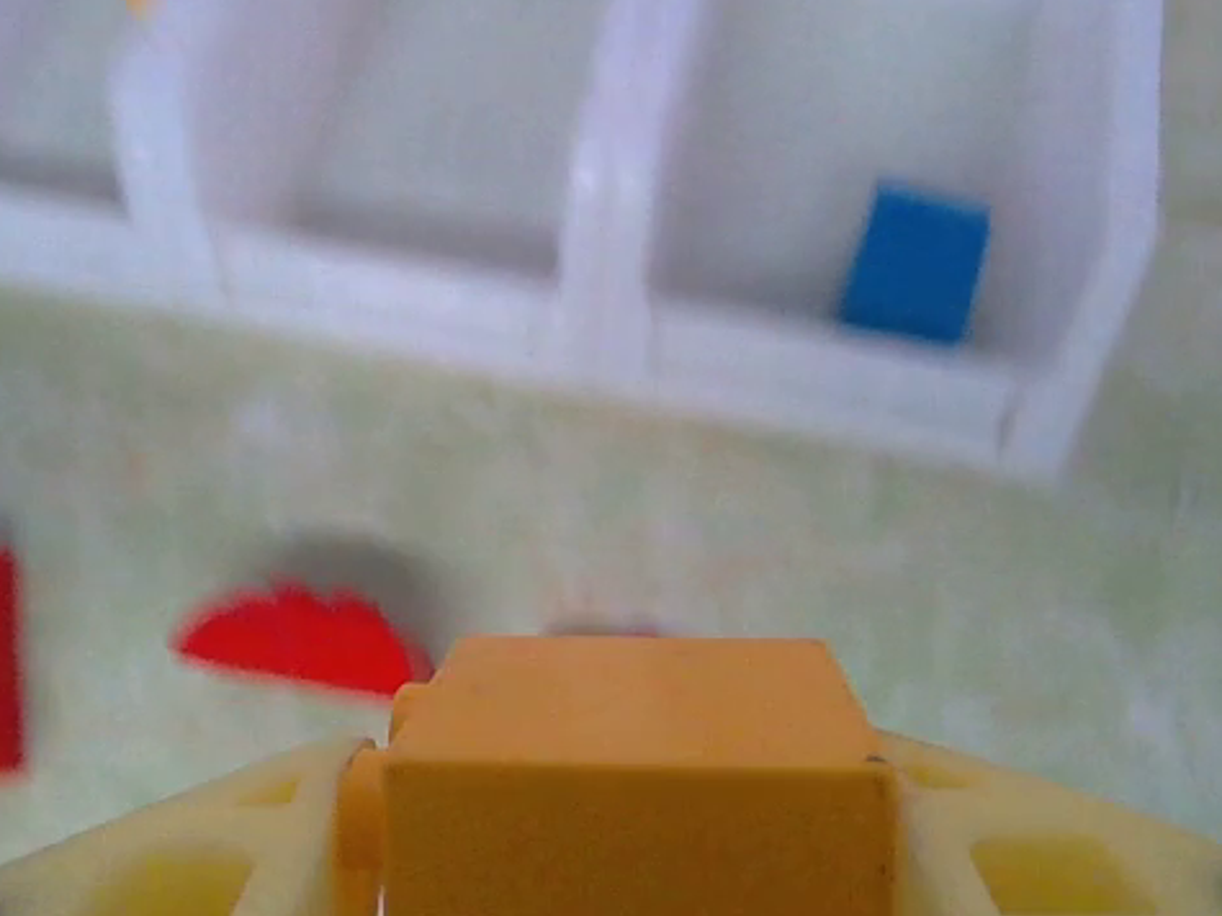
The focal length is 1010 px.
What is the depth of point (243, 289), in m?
0.278
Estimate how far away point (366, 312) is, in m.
0.273
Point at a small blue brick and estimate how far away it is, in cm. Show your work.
Position in the image: (919, 261)
Edges: (860, 249), (975, 284)
Apparent size = sqrt((975 - 860)^2 + (284 - 249)^2) = 120 px
True size ≈ 3.2 cm
Depth = focal length * true size / apparent size = 1010 * 3.2 / 120 = 26.9 cm
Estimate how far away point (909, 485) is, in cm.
28.2
